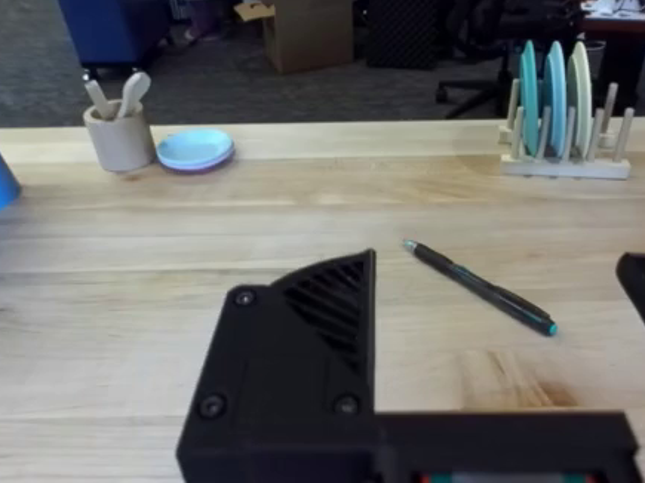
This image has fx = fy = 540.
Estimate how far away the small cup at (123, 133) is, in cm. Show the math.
Real size ≈ 5.8 cm
Endpoints: (93, 144), (148, 126)
Size in pixels = √((148 − 93)² + (144 − 126)²) = 58 px
Depth = focal length × real size / size in pixels = 540 × 5.8 / 58 = 54.0 cm
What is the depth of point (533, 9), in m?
2.02
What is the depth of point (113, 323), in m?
0.40
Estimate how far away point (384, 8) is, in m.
2.97
